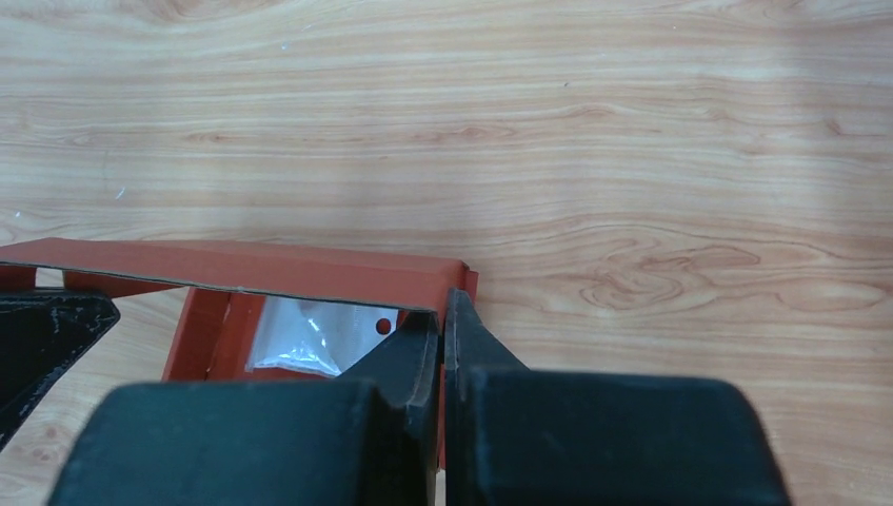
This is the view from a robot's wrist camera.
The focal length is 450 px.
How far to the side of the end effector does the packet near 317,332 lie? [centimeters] Left 5.3 cm
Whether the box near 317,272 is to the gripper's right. No
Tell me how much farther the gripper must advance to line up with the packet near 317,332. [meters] About 0.025 m
